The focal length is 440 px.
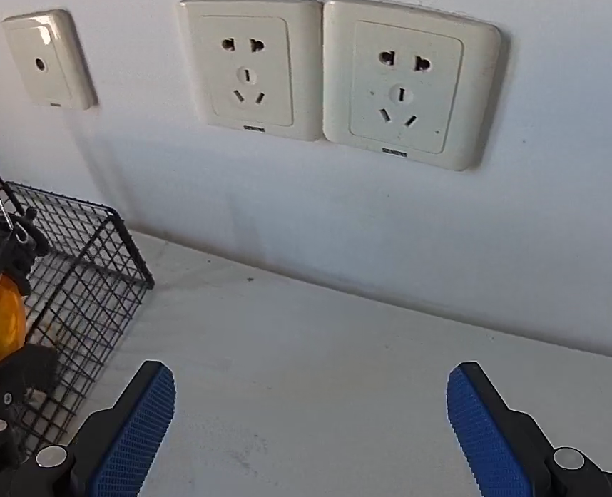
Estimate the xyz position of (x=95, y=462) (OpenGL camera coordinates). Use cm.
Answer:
(-4.0, -4.0, -7.0)

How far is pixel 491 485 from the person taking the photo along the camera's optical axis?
7.7cm

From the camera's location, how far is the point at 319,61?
0.690 feet

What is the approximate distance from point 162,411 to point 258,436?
19.0cm

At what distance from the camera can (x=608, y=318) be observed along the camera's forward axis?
265mm

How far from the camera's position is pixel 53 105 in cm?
30.2

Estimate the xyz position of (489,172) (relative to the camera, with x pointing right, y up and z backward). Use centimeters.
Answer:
(10.1, 4.2, -22.5)

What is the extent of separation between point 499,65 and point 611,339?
236 mm

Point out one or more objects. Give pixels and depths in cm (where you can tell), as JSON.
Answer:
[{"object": "basket", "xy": [87, 250]}, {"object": "coax plate", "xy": [46, 57], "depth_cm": 26.4}]

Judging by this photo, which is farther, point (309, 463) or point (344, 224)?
point (344, 224)

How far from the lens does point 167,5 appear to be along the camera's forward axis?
0.214 metres

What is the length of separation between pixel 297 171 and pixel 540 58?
16.3 cm

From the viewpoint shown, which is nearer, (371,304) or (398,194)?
(398,194)

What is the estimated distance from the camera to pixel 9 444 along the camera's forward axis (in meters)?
0.114

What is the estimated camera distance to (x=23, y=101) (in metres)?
0.323

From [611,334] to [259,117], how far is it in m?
0.298

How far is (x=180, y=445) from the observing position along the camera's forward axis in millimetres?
270

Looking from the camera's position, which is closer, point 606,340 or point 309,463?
point 309,463
